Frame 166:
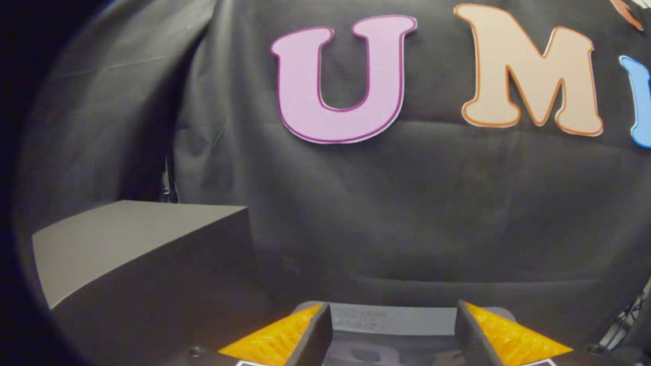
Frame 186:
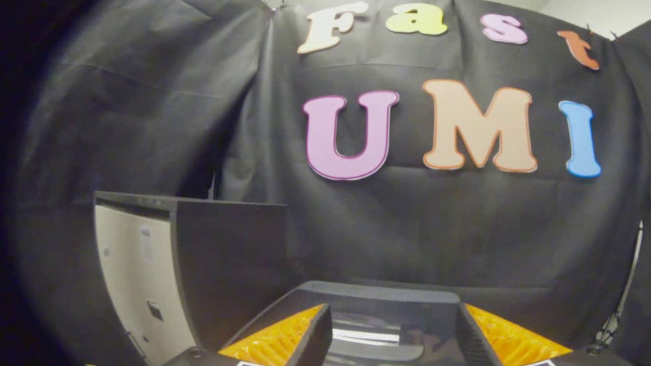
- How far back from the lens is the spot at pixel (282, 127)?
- 83.4 cm.
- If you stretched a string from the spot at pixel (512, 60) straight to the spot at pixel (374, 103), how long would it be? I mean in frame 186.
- 48.8 cm.
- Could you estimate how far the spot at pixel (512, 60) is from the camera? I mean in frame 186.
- 57.1 cm.
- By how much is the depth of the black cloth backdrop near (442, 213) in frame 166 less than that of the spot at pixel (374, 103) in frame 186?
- 25.5 cm.
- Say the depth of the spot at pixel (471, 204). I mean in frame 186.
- 58.4 cm.
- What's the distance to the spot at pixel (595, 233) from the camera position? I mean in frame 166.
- 31.0 cm.
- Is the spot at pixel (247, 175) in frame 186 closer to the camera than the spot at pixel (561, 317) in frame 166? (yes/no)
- No.
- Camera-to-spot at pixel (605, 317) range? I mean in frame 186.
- 35.0 cm.
